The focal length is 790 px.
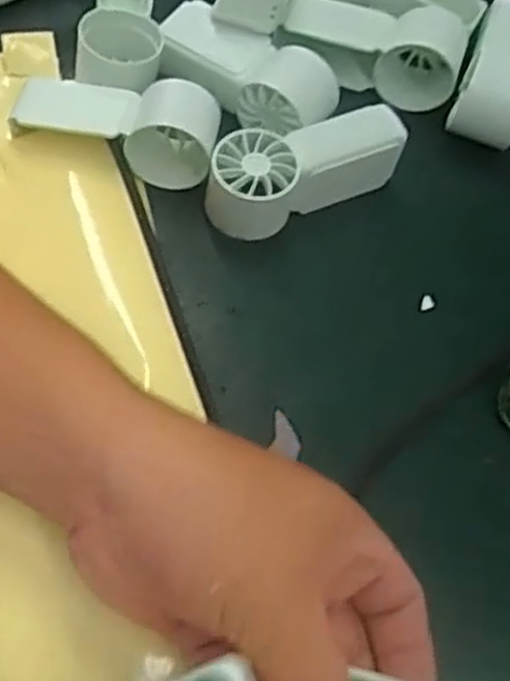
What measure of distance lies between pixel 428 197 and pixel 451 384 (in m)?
0.101

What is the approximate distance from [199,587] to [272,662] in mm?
30

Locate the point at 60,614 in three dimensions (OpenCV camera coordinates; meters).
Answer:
(-0.070, 0.098, 0.277)

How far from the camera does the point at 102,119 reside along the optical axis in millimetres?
347

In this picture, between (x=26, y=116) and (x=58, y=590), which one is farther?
(x=26, y=116)

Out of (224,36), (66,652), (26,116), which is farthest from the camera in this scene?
(224,36)

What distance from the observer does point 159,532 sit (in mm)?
222

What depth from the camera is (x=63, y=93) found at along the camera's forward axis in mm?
358

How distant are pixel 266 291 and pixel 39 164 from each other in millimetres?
120

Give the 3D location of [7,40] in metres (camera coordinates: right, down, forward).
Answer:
(-0.122, -0.148, 0.384)

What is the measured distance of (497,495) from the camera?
1.111 ft

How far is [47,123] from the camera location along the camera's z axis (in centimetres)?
35.0

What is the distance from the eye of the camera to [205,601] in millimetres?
220

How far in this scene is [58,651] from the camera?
10.71 inches

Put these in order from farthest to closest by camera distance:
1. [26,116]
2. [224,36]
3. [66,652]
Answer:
1. [224,36]
2. [26,116]
3. [66,652]

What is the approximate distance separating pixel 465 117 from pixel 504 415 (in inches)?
6.08

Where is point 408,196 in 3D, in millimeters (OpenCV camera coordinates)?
(75, -71, 402)

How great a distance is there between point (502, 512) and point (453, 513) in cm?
1.9

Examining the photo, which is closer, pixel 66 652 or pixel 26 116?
pixel 66 652

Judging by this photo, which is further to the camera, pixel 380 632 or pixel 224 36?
pixel 224 36

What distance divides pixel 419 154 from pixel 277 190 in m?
0.098

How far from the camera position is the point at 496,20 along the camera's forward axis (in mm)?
431

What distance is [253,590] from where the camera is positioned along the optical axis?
8.58 inches
